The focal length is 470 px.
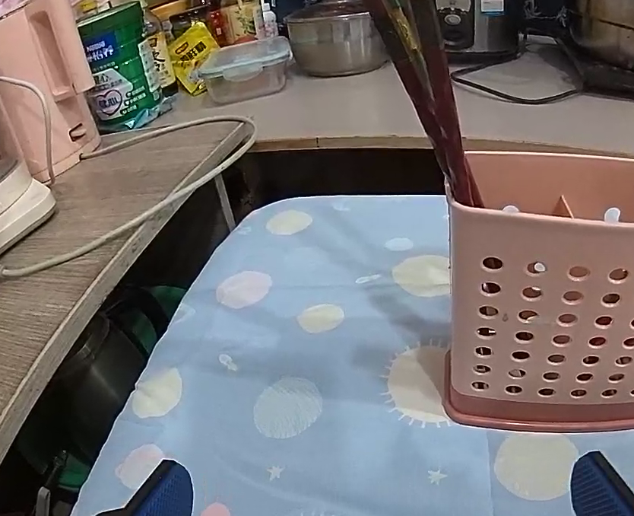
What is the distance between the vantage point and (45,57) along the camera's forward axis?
477mm

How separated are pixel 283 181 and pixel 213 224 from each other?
112 millimetres

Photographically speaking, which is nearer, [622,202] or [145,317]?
[622,202]

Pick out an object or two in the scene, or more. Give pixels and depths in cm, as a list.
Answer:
- pink holder (588, 323): 19.0 cm

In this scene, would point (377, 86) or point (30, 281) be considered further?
point (377, 86)

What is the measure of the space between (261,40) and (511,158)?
27.38 inches

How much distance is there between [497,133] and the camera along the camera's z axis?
49.3cm

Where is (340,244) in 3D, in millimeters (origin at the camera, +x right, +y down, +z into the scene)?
(21, -12, 424)

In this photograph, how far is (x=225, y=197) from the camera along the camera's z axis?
0.623m

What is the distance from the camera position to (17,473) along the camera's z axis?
0.467 metres

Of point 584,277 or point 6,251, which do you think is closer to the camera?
point 584,277

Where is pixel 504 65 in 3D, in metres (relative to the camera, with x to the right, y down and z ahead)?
(0.310, -0.343, 0.717)

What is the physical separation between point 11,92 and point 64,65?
75 mm

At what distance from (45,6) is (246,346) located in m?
0.484

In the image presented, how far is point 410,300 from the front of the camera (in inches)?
13.74

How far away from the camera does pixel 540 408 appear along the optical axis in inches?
9.19

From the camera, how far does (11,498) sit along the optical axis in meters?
0.446

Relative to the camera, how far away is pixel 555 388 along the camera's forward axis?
221mm
